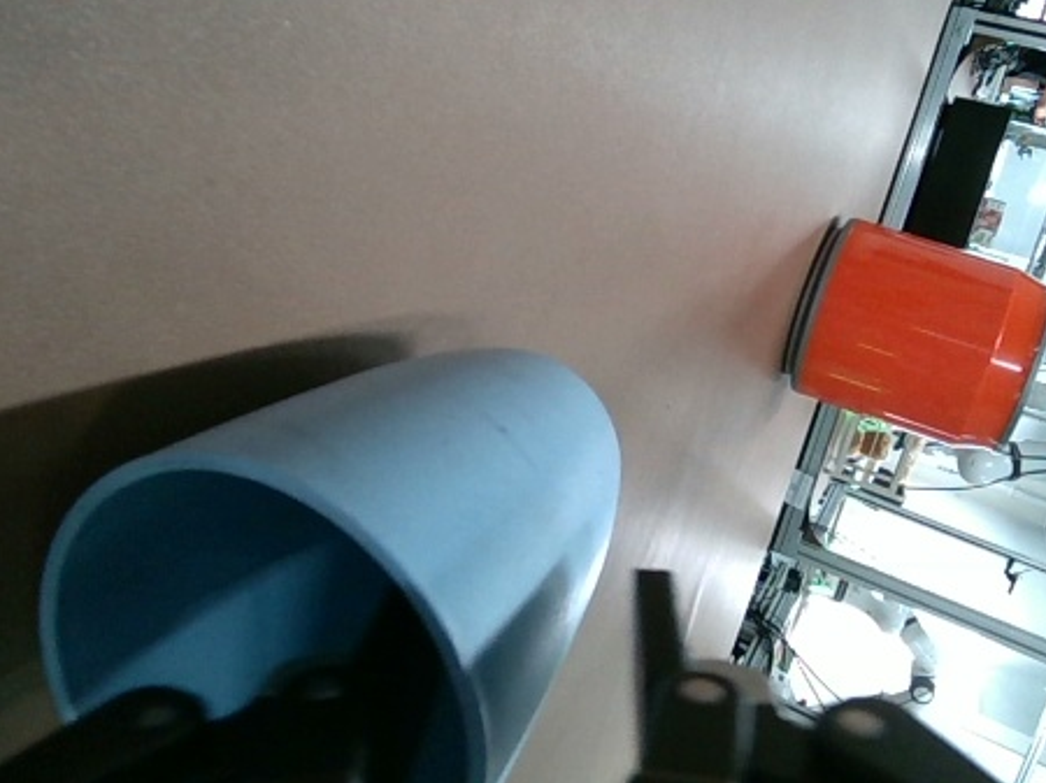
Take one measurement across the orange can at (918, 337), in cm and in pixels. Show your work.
Real size ≈ 16.7 cm
Edge pixels: (890, 423), (949, 247)
Apparent size = √((949 - 890)² + (423 - 247)²) = 186 px
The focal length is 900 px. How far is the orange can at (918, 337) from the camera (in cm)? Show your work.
Depth = focal length · real size / apparent size = 900 · 16.7 / 186 = 80.8 cm
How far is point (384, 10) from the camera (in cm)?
17.3
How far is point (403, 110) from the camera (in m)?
0.189
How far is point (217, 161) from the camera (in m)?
0.148
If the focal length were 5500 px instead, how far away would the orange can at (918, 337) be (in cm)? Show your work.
Depth = focal length · real size / apparent size = 5500 · 16.7 / 186 = 493.8 cm
